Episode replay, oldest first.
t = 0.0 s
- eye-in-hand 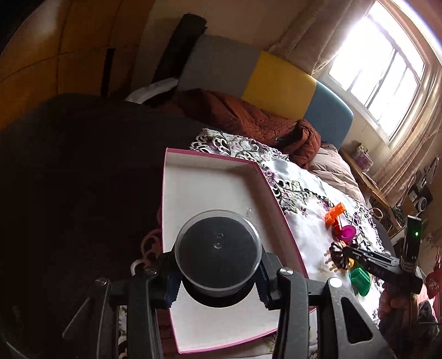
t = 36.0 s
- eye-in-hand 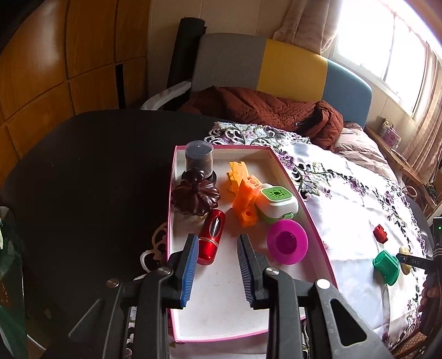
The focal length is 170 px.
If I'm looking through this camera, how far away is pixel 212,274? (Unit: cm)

17.8 cm

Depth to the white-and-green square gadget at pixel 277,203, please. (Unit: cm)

20.5 cm

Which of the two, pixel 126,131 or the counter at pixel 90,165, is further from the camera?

Pixel 126,131

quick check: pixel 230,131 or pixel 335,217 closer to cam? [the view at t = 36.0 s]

Pixel 335,217

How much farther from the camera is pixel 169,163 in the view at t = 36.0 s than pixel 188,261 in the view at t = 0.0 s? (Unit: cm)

24.4 cm

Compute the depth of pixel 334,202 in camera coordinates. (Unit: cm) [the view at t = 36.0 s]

29.8 cm

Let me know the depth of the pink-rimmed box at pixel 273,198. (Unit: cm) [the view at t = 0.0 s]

29.6 cm

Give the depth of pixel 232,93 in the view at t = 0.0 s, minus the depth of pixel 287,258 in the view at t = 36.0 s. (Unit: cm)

70.2 cm

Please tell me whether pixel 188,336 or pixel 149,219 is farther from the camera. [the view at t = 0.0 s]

Pixel 149,219

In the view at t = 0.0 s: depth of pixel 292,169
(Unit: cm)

48.1 cm

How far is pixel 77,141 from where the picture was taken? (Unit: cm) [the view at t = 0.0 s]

26.8 cm

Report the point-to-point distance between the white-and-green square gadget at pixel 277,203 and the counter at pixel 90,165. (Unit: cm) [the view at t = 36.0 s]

37.0 cm

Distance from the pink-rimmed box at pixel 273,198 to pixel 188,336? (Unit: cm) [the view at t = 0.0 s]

25.2 cm

